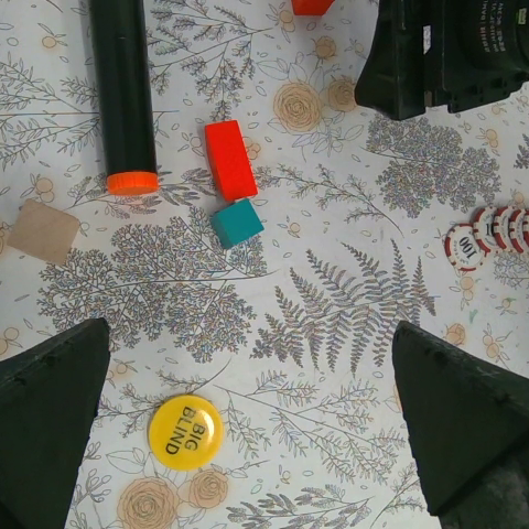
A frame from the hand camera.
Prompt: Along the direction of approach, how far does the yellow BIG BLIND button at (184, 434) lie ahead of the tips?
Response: 1.5in

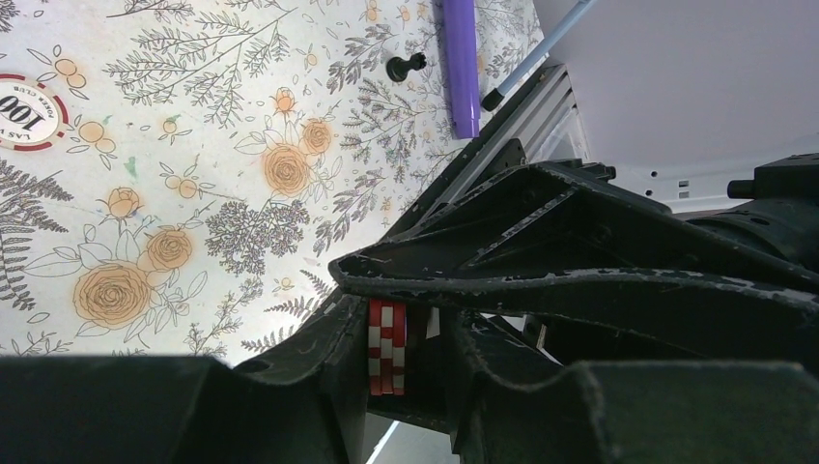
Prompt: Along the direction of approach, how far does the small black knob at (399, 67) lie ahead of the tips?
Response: 12.2in

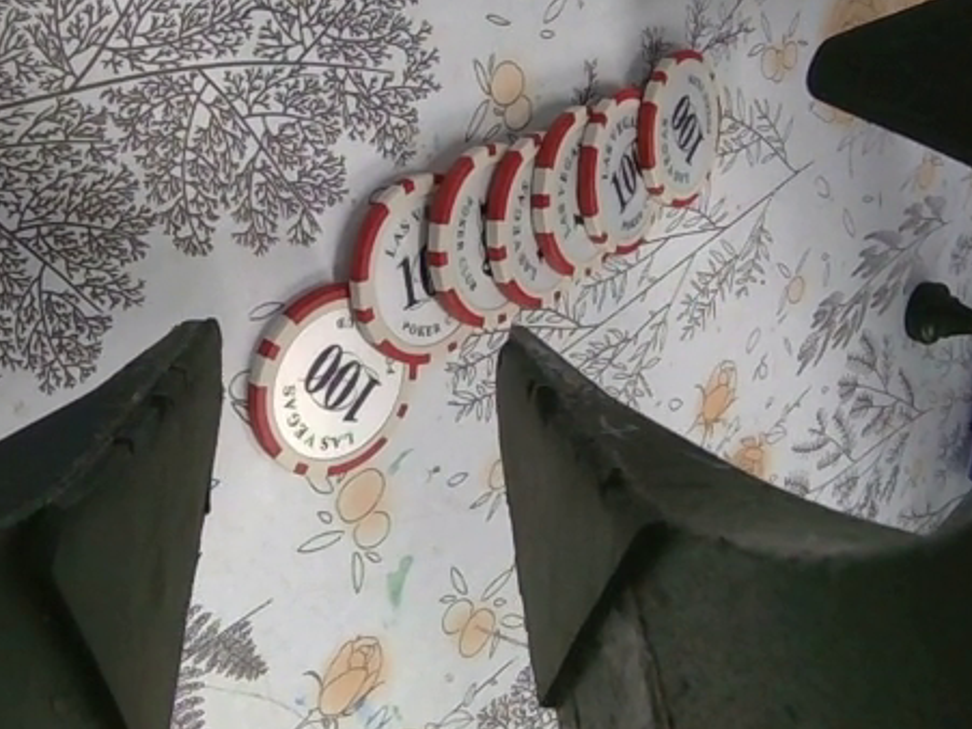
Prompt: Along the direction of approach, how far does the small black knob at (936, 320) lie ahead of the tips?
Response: 4.5in

